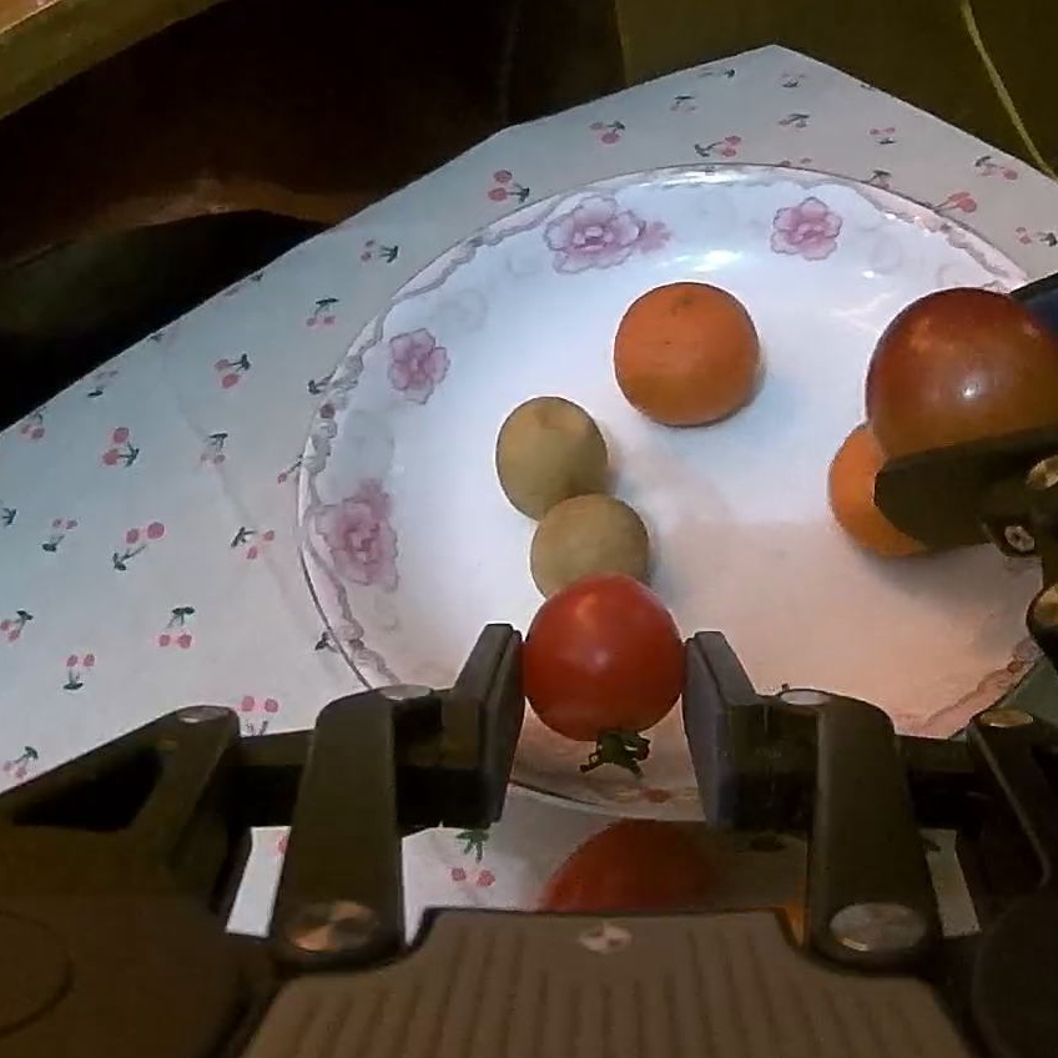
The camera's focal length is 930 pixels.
- Imagine arms parked at each side of the frame. Which arm, left or right, would need to stretch more to reach the white flowered plate @ (x=759, y=568)?
= left
- If the small red tomato @ (x=603, y=655) is handed over to where the larger dark red tomato @ (x=971, y=368) sits, which way does it travel in the image, right or left?
= right
- Would rotating the camera to the right push the larger dark red tomato @ (x=971, y=368) further from the centre of view?
= no
- Suppose the left side of the image were blacked out. Would the part of the white flowered plate @ (x=759, y=568) be hidden?
= no
